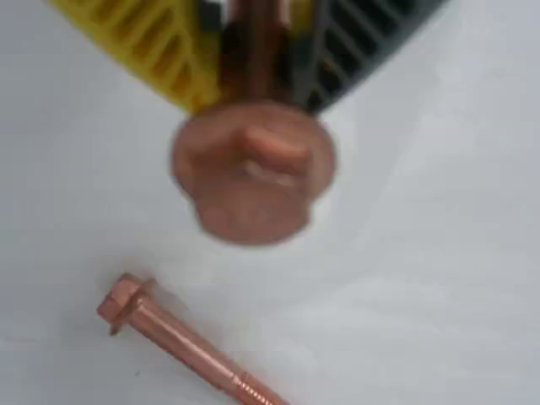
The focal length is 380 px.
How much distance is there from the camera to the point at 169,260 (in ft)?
0.819

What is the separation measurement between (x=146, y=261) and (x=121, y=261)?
0.016 m

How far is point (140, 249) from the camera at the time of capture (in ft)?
0.826

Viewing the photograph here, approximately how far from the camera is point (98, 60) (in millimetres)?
274

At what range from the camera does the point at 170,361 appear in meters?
0.240

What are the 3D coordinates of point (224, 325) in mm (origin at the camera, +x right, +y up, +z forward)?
(-23, -80, 241)

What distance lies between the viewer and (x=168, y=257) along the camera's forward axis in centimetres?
25.0

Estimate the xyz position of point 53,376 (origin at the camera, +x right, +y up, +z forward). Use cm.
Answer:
(-13.1, -11.3, 24.3)

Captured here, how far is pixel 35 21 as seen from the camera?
0.281 meters

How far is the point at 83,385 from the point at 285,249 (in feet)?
0.499

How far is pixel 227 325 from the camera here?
0.241 m

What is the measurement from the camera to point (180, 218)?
25.4 cm
